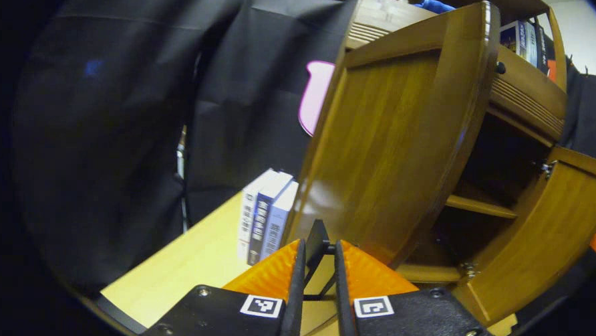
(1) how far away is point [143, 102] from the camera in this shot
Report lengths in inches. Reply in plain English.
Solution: Its depth is about 15 inches.
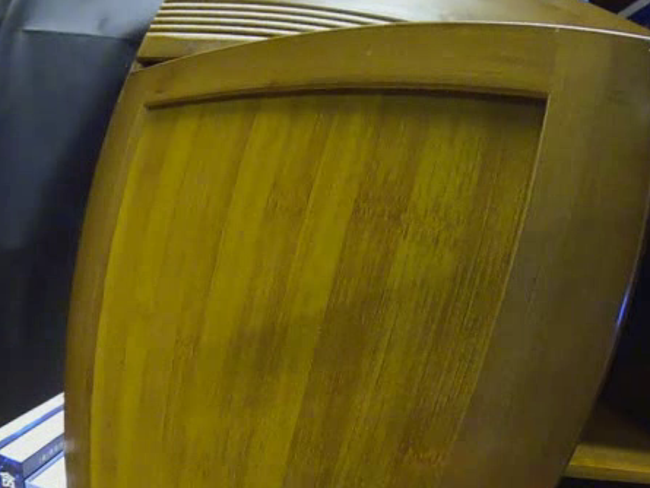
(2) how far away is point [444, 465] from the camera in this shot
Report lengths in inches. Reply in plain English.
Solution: Its depth is about 5 inches.
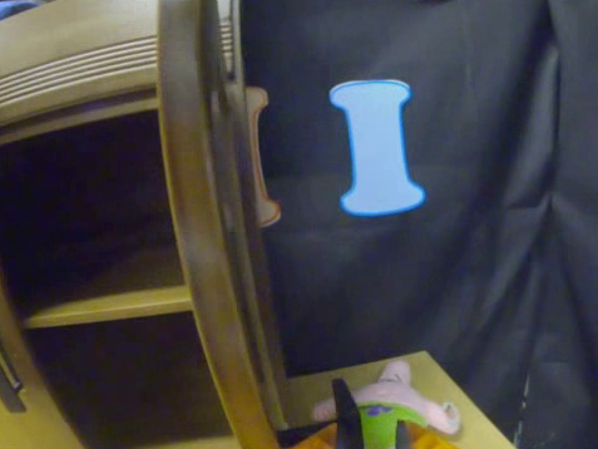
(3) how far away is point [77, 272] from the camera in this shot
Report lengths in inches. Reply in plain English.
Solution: Its depth is about 22 inches.
